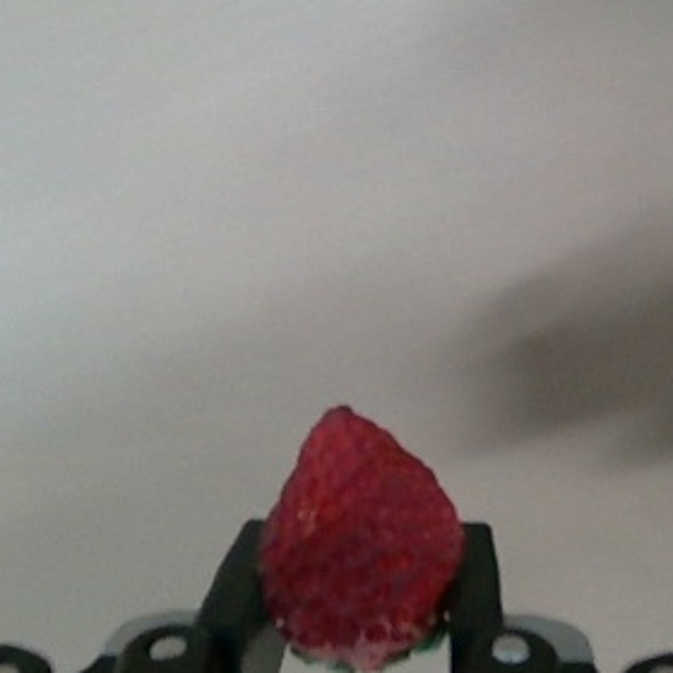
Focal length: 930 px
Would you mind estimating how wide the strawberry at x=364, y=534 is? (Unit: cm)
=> That'd be about 2.7 cm.
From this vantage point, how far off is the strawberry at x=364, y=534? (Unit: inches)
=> 5.1 in or so.
